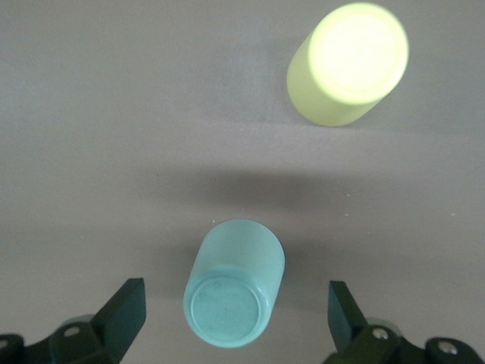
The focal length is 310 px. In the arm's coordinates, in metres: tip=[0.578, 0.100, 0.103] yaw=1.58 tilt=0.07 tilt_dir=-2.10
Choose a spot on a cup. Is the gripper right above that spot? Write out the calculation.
Cup: pixel (234, 290)
Going straight down, the gripper lands at: (246, 262)
Offset right in the picture ≈ -0.006 m
Offset up in the picture ≈ -0.013 m
Picture right, in the arm's axes = (cos(yaw), sin(yaw)) = (cos(1.58), sin(1.58)) = (-0.009, 1.000)
Picture up, in the arm's axes = (-sin(yaw), cos(yaw)) = (-1.000, -0.009)
Move = offset right * picture right + offset up * picture up = -0.006 * (-0.009, 1.000) + (-0.013) * (-1.000, -0.009) = (0.013, -0.006) m
New position = tip + move = (0.578, 0.100) + (0.013, -0.006) = (0.591, 0.094) m
Length of the move = sqrt(0.013^2 + (-0.006)^2) = 0.014 m
Lined up (within 0.02 m)? 0.014 < 0.02, so yes
